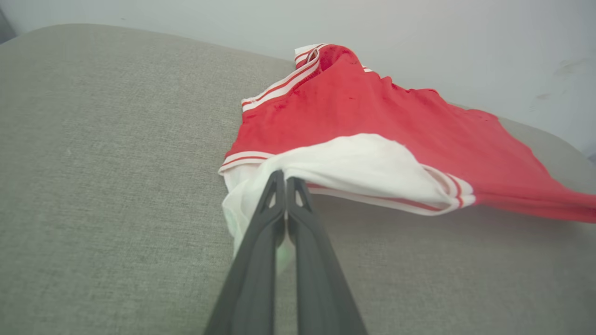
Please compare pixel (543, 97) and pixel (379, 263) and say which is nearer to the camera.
pixel (379, 263)
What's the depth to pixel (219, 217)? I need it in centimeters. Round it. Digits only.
17
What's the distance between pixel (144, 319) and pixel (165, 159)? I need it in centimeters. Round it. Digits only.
11
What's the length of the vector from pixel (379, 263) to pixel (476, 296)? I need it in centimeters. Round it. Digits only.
9
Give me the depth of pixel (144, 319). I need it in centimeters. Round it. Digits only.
12
